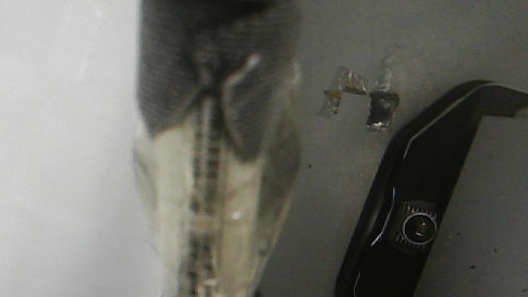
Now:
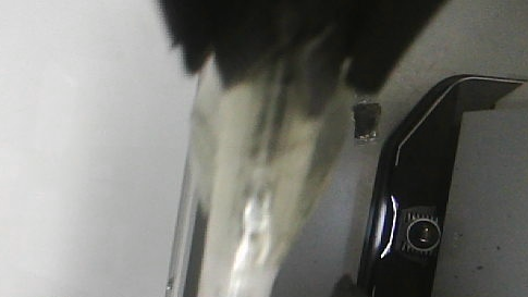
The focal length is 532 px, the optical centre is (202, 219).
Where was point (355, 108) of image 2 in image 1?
[372, 94]
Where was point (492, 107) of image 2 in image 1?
[512, 115]
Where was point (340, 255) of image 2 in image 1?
[330, 237]
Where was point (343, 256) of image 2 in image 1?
[333, 238]
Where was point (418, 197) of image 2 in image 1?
[420, 192]
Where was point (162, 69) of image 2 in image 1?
hidden
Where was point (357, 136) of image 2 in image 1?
[370, 123]
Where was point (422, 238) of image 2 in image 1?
[418, 232]
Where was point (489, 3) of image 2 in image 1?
[522, 14]
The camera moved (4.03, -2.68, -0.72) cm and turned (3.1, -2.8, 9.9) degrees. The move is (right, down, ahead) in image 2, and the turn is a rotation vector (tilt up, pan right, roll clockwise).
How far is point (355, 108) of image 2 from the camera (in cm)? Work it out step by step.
Same point in image 1: (372, 94)
Lens distortion: small
Without the rotation = (372, 94) rotated by (-3.1, 2.8, -9.9) degrees = (377, 93)
Shift in x = 377 - 355 = 22 px
Pixels from centre = 377 - 202 = 175 px
Depth = (focal length * move right - pixels from centre * move ahead) / shift = (532 * 4.03 - 175 * (-0.72)) / 22 = (2143.96 - (-126)) / 22 = 2269.96 / 22 = 103.2 cm
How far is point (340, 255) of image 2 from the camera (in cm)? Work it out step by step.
Same point in image 1: (330, 237)
Lens distortion: small
Without the rotation = (330, 237) rotated by (-3.1, 2.8, -9.9) degrees = (362, 241)
Shift in x = 362 - 340 = 22 px
Pixels from centre = 362 - 202 = 160 px
Depth = (focal length * move right - pixels from centre * move ahead) / shift = (532 * 4.03 - 160 * (-0.72)) / 22 = (2143.96 - (-115.2)) / 22 = 2259.16 / 22 = 102.7 cm
